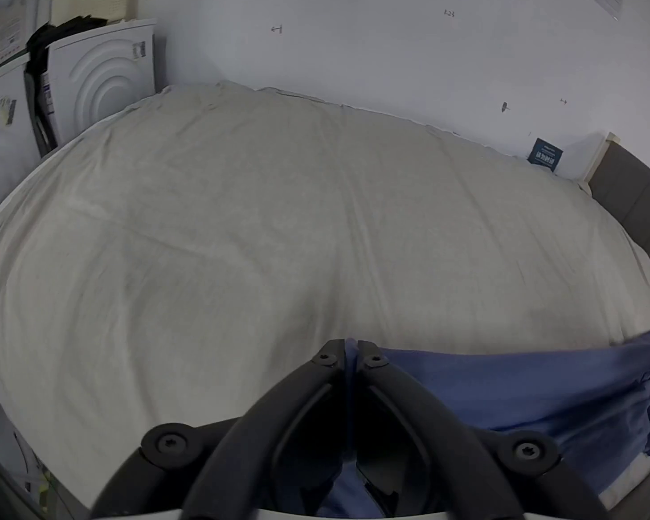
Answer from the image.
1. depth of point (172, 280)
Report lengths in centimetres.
25.4 cm.
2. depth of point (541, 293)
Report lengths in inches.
11.7 in.
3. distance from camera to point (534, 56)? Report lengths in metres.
0.513 m.
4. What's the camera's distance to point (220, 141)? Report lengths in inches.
18.3 in.
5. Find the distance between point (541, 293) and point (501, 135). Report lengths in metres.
0.865 m.
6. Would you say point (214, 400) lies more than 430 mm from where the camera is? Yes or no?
No.
